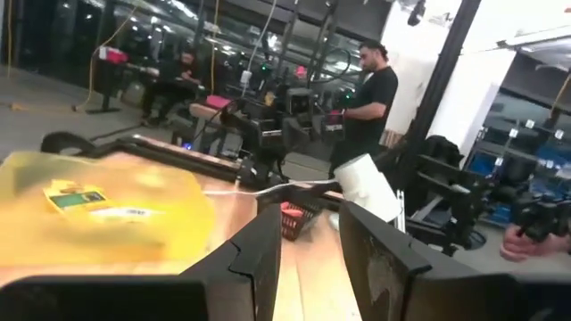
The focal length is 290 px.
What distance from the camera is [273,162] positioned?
0.762 m

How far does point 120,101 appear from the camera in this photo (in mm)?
3946

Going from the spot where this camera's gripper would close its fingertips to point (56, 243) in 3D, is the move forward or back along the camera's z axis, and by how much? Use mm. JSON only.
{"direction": "forward", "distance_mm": 207}

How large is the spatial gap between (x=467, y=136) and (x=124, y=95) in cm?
495.2

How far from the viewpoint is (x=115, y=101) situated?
3.959 m

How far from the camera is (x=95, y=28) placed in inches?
152.45

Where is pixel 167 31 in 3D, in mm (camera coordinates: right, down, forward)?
(-1602, -1762, 3825)

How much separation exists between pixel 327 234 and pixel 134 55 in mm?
4215

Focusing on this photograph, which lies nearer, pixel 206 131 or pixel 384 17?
pixel 206 131

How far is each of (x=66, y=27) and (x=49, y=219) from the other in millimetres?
4897

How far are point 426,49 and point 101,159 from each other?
179.09 inches

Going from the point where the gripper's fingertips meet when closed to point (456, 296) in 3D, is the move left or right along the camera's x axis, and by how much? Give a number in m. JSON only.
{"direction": "right", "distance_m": 0.016}

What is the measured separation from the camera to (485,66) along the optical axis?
13.335ft

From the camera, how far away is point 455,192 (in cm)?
81.1

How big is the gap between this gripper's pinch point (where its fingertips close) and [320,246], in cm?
48.8

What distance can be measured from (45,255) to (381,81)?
2016mm

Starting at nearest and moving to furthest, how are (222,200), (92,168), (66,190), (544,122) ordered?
(66,190), (92,168), (222,200), (544,122)

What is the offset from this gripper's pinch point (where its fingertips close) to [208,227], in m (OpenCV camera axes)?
(-0.121, 0.071, 0.294)

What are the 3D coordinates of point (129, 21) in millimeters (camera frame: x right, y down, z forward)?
(-2111, -1901, 3830)

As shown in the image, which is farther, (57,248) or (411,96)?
(411,96)

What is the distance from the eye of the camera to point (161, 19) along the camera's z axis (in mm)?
3808

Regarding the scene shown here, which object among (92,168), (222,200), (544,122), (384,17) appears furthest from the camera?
(544,122)

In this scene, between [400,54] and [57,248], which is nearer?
[57,248]

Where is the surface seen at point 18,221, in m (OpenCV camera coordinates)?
(-0.273, 0.059, 0.290)

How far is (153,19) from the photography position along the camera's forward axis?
3813 millimetres

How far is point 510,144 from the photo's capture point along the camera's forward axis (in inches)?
177.41

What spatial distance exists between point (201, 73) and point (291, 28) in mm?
1324
